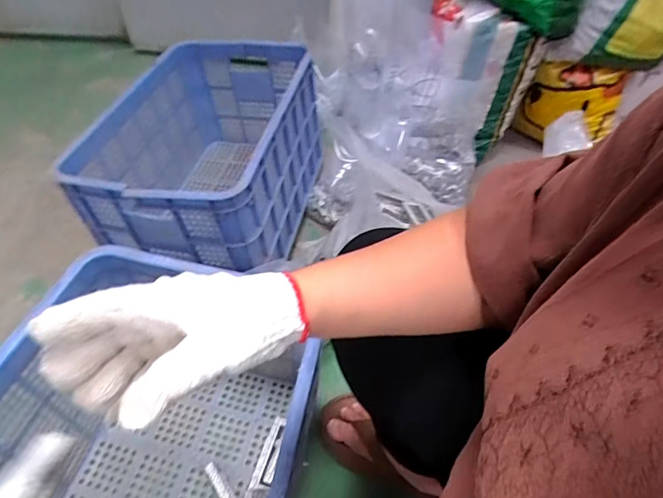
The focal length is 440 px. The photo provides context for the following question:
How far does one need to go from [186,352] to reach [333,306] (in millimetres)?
101

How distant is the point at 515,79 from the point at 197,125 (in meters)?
0.828

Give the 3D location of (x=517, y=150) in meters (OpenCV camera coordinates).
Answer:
(0.545, -0.287, 1.286)

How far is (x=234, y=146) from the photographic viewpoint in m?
1.140

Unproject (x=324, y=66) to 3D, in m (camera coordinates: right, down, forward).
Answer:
(-0.024, -0.609, 1.464)

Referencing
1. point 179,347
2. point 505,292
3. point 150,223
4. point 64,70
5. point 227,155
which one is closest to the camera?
point 179,347

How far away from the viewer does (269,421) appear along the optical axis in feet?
2.427

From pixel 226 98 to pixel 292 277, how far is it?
34.20 inches

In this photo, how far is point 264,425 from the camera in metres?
0.735

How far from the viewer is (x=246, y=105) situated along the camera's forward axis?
3.511 feet

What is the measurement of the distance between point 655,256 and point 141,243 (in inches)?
30.15

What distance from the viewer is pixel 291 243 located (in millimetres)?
979

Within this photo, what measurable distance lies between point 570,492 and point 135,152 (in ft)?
3.000

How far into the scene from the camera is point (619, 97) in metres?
1.210

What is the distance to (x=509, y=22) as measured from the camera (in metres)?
1.005

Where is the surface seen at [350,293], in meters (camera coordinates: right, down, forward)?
(0.013, 0.032, 0.313)

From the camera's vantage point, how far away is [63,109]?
1.276 m

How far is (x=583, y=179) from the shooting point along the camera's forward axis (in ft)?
0.855

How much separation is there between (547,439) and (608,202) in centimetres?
12.3

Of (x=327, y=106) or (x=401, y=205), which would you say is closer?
(x=401, y=205)

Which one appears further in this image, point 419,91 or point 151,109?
point 419,91

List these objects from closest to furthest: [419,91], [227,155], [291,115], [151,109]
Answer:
[291,115]
[151,109]
[419,91]
[227,155]
